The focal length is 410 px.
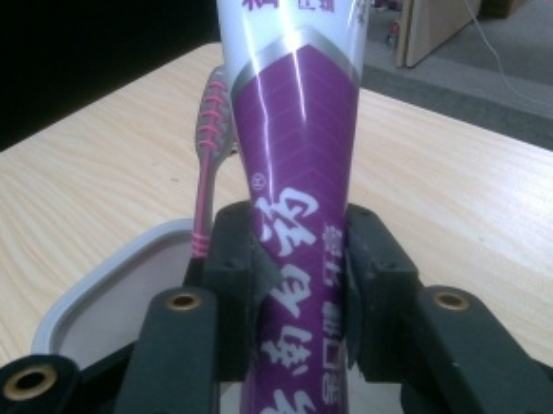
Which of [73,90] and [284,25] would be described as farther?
[73,90]

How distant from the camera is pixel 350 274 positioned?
8.5cm

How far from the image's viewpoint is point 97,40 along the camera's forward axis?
50.1 centimetres

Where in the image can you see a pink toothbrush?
(209,158)

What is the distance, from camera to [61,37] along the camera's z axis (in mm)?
470

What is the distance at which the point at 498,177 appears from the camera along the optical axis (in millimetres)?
319

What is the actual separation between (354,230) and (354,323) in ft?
0.063

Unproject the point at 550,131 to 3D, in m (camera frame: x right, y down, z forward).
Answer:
(0.879, -0.242, 1.370)

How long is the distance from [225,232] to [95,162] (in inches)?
13.09

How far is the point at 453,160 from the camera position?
1.103ft

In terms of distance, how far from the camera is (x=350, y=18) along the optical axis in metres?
0.085

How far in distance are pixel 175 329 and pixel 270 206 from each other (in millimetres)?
32

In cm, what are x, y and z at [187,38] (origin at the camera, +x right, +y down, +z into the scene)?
(-13.0, -24.4, 59.1)

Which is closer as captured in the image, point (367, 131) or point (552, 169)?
point (552, 169)

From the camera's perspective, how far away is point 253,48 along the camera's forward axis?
0.083m

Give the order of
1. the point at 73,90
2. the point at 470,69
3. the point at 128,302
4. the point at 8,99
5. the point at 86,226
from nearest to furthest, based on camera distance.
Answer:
the point at 128,302
the point at 86,226
the point at 8,99
the point at 73,90
the point at 470,69

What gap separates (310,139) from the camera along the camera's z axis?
82 mm

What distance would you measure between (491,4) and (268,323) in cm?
235.8
